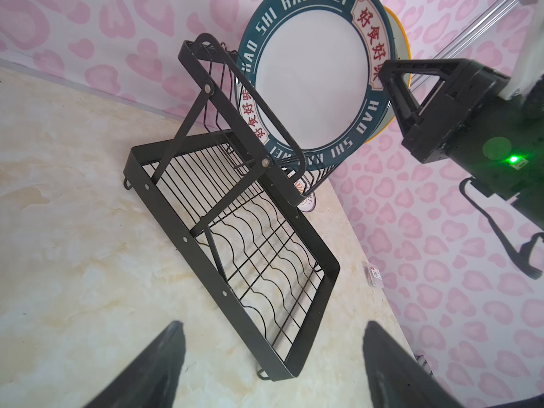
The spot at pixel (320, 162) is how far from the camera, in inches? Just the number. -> 11.6
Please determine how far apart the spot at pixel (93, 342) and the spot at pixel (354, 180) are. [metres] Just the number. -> 0.888
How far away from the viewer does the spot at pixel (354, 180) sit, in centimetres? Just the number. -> 92.4
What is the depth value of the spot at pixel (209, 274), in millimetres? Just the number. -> 341
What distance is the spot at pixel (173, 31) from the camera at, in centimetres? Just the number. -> 43.0
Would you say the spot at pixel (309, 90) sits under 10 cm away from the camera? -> nope
